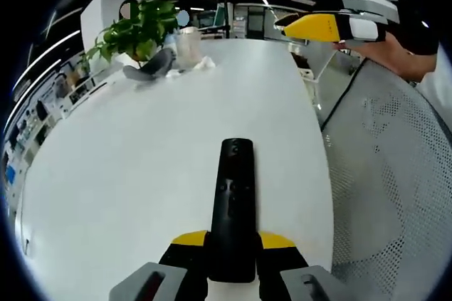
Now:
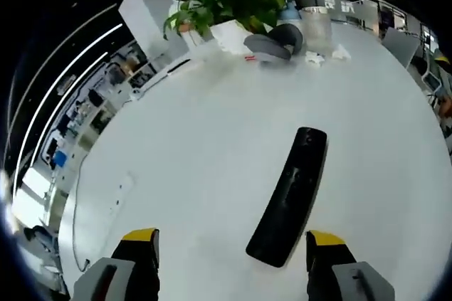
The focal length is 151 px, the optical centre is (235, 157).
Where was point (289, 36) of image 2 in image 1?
[161, 60]
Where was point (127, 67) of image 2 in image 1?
[71, 81]
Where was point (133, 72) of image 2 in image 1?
[75, 87]
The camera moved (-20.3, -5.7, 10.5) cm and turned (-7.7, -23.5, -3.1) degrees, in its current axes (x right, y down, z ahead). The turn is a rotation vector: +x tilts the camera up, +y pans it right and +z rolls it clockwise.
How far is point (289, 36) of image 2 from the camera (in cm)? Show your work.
Match in image 1: (161, 60)
Lens distortion: too large to triangulate
Depth by eye ≈ 28.4 cm
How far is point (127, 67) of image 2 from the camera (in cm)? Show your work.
Match in image 1: (71, 81)
Lens distortion: too large to triangulate
Depth by eye ≈ 167.3 cm
